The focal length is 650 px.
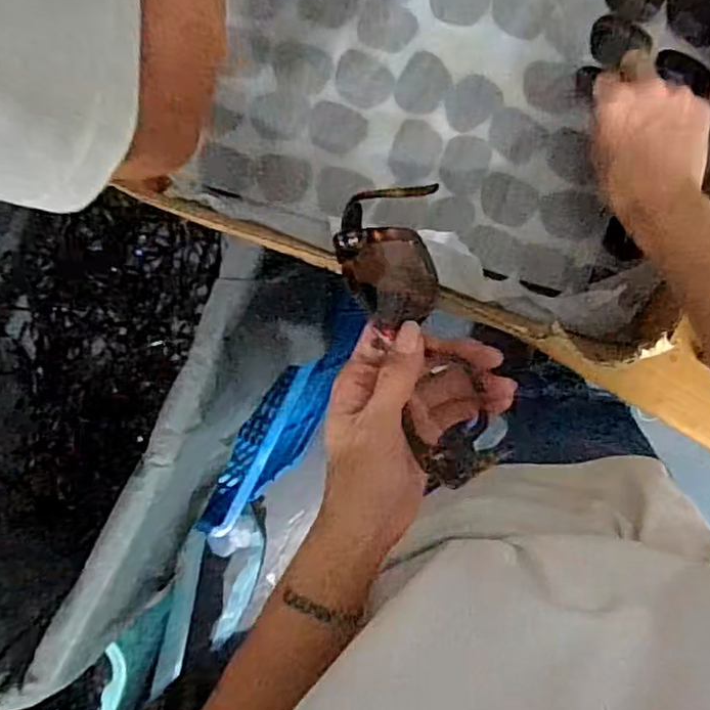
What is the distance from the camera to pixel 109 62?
0.344 m

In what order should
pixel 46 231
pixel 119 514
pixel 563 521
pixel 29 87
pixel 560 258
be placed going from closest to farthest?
pixel 29 87 → pixel 563 521 → pixel 560 258 → pixel 119 514 → pixel 46 231

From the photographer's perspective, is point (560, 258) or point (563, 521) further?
point (560, 258)

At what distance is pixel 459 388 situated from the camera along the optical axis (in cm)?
39.5

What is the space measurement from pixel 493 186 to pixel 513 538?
11.77 inches

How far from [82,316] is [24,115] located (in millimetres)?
740

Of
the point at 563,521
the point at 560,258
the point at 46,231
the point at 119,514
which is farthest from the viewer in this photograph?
the point at 46,231

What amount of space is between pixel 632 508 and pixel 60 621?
0.629 meters

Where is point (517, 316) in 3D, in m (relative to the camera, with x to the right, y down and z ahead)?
(0.142, -0.032, 0.534)

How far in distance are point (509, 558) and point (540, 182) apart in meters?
0.320

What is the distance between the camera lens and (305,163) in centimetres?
56.3

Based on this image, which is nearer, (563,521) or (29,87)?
(29,87)

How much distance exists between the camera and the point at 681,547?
0.411 m

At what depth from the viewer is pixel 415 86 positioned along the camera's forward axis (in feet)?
1.795

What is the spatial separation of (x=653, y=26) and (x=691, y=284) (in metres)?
0.249

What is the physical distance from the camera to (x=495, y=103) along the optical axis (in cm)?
53.1

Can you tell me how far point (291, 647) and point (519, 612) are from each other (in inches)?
5.45

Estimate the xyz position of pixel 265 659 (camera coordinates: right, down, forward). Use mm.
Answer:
(-45, 172, 383)

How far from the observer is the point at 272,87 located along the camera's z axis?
0.572 m

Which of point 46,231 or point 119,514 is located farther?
point 46,231

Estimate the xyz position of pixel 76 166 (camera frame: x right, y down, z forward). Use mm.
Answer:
(-129, -92, 347)

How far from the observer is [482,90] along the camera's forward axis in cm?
53.4

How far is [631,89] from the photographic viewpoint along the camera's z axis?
41.1 cm
